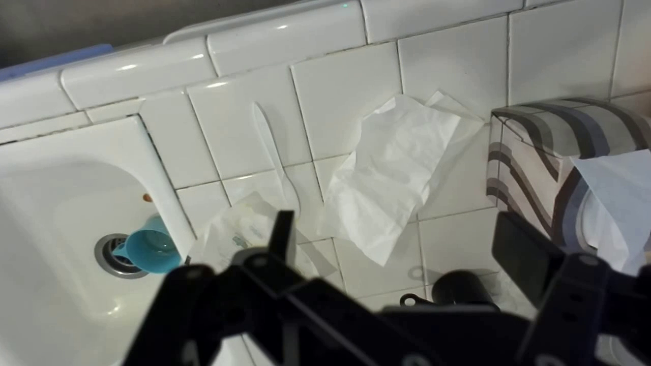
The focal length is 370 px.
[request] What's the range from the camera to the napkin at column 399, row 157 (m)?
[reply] 0.422 meters
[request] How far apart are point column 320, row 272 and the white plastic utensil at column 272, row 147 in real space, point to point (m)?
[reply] 0.193 meters
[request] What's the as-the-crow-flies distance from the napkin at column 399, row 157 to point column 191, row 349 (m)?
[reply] 0.363 meters
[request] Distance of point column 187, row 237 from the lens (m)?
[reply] 0.473 meters
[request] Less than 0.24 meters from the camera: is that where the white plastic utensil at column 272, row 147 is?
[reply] No
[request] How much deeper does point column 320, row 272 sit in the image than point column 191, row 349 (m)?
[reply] 0.427 meters
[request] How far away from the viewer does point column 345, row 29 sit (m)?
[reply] 0.367 meters
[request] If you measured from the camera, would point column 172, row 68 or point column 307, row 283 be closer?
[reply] Point column 307, row 283
